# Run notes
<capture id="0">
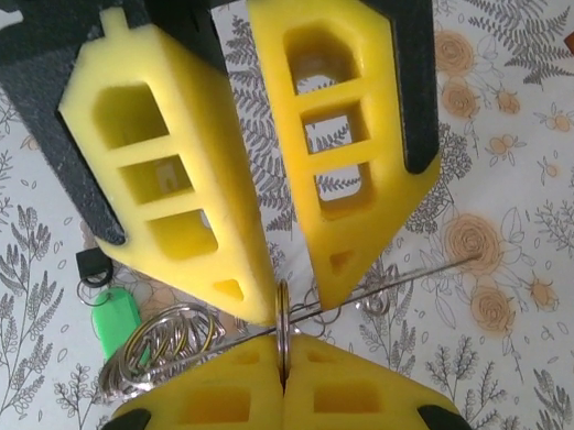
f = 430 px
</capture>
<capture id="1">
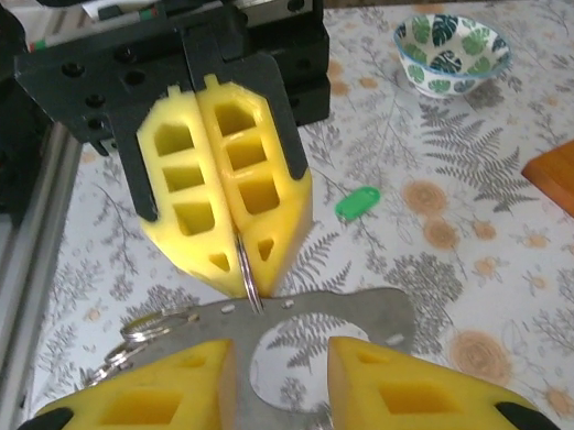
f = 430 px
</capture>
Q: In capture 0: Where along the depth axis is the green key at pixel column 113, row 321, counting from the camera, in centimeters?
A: 22.7
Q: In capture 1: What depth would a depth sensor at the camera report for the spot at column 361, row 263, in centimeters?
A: 35.3
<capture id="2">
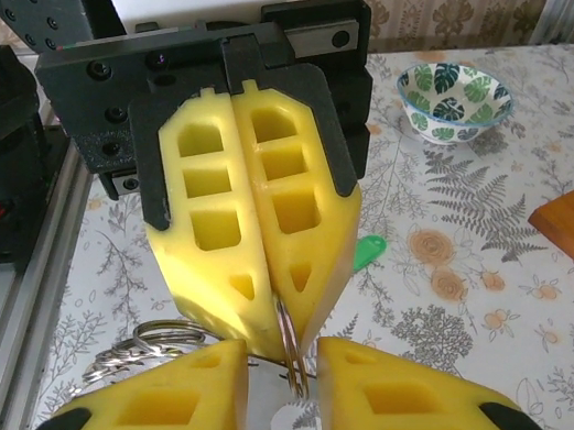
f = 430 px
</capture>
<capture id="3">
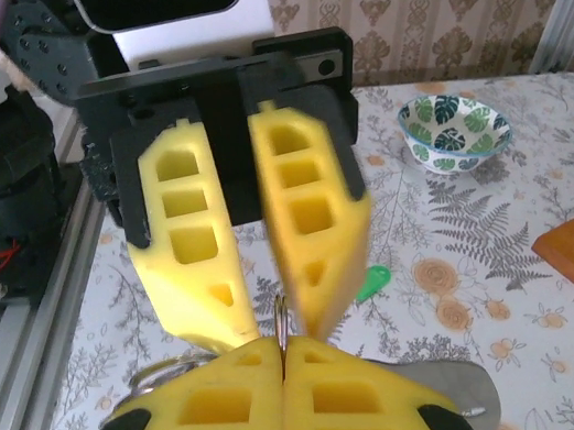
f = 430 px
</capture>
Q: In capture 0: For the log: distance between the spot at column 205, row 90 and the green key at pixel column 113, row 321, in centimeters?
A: 18.2
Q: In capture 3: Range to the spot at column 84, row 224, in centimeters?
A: 45.1
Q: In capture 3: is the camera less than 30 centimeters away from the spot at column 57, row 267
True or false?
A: False
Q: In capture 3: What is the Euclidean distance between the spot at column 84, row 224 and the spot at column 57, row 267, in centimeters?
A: 5.8
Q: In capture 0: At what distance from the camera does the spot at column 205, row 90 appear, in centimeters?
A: 8.3
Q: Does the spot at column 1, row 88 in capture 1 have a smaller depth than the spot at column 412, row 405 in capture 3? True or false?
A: False
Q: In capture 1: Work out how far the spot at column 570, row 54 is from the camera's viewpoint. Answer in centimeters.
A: 54.8
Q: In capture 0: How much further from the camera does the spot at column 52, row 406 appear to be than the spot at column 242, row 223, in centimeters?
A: 13.4
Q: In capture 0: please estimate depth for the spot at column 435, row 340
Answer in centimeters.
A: 26.0
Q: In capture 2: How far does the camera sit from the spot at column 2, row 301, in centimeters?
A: 34.9
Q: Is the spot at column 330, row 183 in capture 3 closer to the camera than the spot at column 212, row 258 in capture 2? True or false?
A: False
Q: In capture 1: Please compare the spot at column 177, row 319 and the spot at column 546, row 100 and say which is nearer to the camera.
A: spot at column 177, row 319
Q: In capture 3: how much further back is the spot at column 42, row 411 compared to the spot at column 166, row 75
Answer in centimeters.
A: 19.2
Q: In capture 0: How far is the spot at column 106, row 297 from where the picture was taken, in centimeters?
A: 23.3
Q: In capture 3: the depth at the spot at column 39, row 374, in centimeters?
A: 34.2
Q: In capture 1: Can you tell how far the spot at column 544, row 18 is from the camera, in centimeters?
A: 60.3
